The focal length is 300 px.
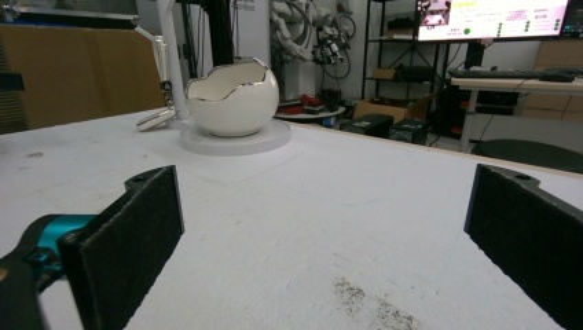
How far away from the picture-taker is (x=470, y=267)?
188 mm

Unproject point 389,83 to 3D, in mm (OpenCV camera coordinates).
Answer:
(1038, -857, 3139)

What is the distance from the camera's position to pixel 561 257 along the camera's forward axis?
0.063 meters

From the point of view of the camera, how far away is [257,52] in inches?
104.91

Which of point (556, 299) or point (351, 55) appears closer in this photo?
point (556, 299)

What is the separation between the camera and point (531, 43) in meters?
2.398

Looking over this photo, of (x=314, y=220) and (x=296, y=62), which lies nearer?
(x=314, y=220)

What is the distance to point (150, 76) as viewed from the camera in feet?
6.005

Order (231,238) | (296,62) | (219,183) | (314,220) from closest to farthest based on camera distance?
(231,238)
(314,220)
(219,183)
(296,62)

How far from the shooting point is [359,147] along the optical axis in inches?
16.41

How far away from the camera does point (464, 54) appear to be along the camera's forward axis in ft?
8.825

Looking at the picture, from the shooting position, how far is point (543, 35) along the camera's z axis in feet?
4.216

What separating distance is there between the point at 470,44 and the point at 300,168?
1.589m

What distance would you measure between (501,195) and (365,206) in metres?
0.187

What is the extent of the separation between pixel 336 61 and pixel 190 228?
10.375 ft

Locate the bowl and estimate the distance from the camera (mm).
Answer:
[231, 96], 380 mm

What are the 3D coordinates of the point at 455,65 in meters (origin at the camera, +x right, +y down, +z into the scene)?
(1.525, -0.920, 2.752)

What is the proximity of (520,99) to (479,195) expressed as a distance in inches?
92.31
